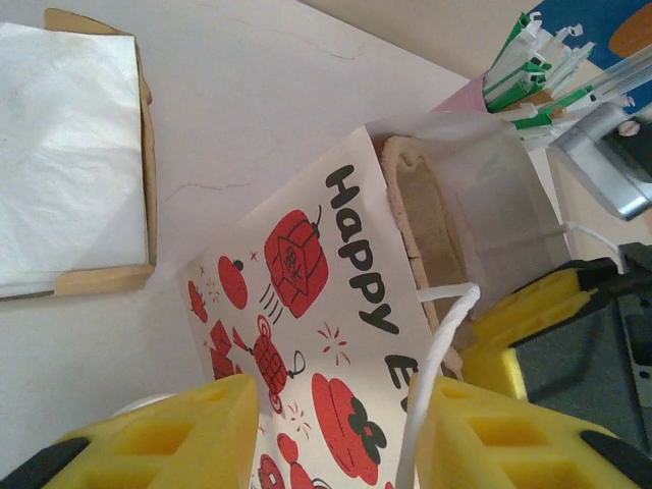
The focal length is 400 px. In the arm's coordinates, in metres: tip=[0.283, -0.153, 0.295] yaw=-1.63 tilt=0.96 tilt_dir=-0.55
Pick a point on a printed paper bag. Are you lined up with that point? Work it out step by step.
Printed paper bag: at (302, 300)
Going straight down, the gripper lands at: (137, 394)
Error right in the image ≈ 0.038 m
Error up in the image ≈ 0.042 m
Image right, in the arm's axes = (cos(yaw), sin(yaw)) = (cos(-1.63), sin(-1.63)) = (-0.059, -0.998)
Image up, in the arm's axes = (-sin(yaw), cos(yaw)) = (0.998, -0.059)
Move = error right × image right + error up × image up = 0.038 × (-0.059, -0.998) + 0.042 × (0.998, -0.059) = (0.040, -0.040) m
Goal = tip + move = (0.283, -0.153) + (0.040, -0.040) = (0.323, -0.193) m
Length of the move = √(0.040² + (-0.040)²) = 0.057 m
Lined up (within 0.02 m)? 0.057 ≥ 0.02, so no
